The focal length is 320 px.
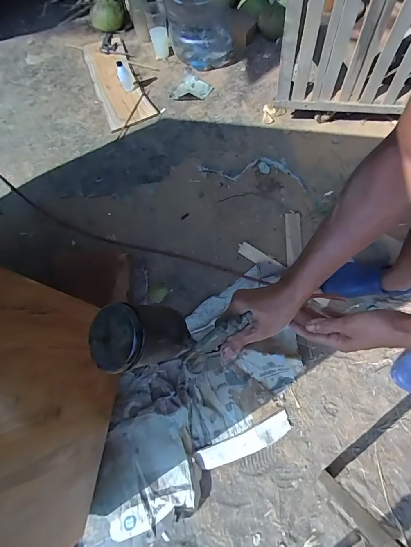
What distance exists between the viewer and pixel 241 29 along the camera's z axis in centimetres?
118.0

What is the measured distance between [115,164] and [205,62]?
54.5cm

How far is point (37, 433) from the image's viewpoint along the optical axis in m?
0.57

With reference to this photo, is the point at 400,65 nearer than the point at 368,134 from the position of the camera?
Yes

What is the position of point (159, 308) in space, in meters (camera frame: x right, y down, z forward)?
(-0.060, 0.045, 0.457)

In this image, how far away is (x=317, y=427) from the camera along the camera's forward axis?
2.893 ft

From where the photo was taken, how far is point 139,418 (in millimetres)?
910

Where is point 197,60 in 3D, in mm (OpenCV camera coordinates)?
(-25, -841, 1176)

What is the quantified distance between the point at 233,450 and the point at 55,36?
1.75m

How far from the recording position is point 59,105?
121.4 centimetres

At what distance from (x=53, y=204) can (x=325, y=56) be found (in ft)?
3.18

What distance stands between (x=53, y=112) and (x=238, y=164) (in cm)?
73.4

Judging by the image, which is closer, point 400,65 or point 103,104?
point 400,65

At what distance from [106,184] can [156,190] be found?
17.4 centimetres

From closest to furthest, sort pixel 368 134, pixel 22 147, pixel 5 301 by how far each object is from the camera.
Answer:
pixel 5 301
pixel 368 134
pixel 22 147

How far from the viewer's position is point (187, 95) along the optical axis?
114.9cm

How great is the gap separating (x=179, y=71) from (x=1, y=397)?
1.23m

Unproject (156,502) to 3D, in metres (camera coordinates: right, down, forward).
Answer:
(-0.112, 0.557, 0.857)

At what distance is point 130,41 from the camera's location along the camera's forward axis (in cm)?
131.0

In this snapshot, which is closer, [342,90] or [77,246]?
[342,90]

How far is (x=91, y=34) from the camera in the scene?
134.9cm

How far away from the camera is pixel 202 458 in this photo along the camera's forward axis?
870mm

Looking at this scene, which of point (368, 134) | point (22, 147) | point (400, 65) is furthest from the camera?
point (22, 147)
